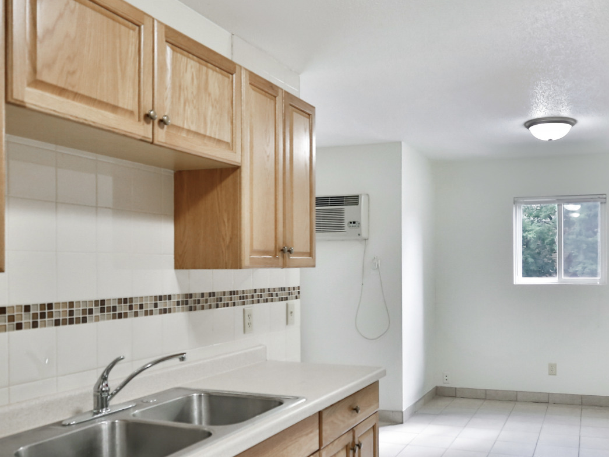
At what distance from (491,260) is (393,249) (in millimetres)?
1154

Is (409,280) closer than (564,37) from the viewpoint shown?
No

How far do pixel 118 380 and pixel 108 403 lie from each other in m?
0.19

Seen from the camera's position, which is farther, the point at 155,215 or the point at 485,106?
the point at 485,106

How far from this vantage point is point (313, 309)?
567 cm

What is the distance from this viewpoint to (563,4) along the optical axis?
2508mm

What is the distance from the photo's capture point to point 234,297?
3.02 m

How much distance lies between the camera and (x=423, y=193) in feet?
19.4

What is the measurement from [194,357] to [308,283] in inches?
116

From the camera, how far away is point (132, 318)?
8.20 feet

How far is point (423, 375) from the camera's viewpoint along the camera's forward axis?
584 centimetres

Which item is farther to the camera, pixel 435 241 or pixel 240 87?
pixel 435 241

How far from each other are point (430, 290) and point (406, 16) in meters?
3.72

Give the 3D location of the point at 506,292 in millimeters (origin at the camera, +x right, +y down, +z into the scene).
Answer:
(1781, 569, 5868)

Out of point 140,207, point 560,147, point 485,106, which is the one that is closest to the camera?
point 140,207

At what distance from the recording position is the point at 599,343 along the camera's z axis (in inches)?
217

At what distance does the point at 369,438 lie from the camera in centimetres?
283

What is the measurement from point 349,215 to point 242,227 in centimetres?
296

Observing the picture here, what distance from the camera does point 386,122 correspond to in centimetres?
463

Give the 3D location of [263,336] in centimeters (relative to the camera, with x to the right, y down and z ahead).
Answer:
(-19, 50, 320)

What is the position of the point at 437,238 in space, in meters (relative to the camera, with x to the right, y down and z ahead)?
(1.23, 0.09, 6.20)

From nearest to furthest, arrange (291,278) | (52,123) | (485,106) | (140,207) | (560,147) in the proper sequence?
(52,123) < (140,207) < (291,278) < (485,106) < (560,147)

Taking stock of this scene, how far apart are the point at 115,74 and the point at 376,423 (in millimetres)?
1768
